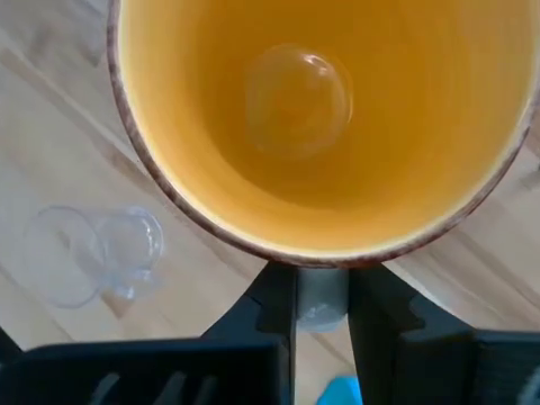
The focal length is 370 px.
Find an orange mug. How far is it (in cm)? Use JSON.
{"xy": [327, 116], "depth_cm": 14.2}
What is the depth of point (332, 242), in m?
0.072
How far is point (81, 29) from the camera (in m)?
0.346
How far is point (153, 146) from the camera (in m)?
0.067
